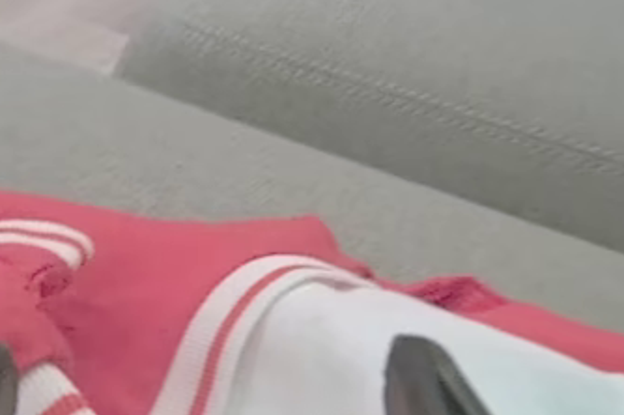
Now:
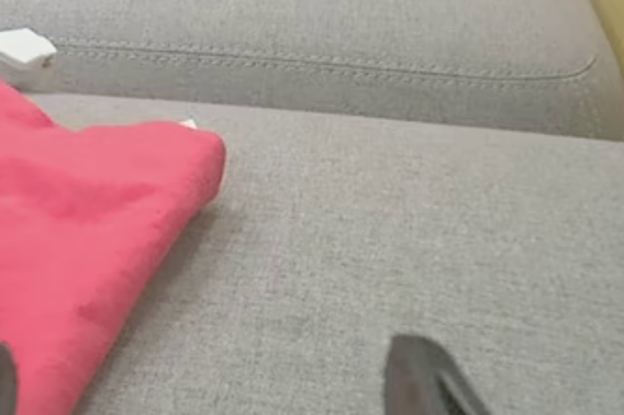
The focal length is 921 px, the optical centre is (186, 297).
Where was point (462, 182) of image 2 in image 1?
out of view
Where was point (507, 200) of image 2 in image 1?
out of view
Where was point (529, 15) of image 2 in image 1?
out of view
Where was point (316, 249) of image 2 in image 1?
out of view
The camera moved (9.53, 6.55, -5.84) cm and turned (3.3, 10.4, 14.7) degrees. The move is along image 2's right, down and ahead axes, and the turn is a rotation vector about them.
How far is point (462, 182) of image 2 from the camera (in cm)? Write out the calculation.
In image 1: out of view, so can't triangulate
Estimated depth ≈ 32.3 cm
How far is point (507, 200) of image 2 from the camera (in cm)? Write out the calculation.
In image 1: out of view, so can't triangulate
Estimated depth ≈ 30.9 cm
